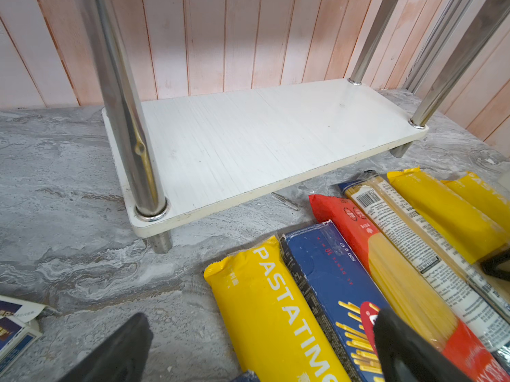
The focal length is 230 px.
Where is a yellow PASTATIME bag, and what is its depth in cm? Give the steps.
Position in the image: (282, 348)
Opposite edges: (235, 351), (311, 311)
Size in pixels = √((311 − 235)² + (351 − 311)²) = 86 px
True size ≈ 7.4 cm
Distance = focal length × true size ÷ size in pixels = 230 × 7.4 ÷ 86 = 19.8 cm
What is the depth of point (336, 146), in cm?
33.5
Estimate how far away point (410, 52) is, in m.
0.686
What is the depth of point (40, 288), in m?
0.217
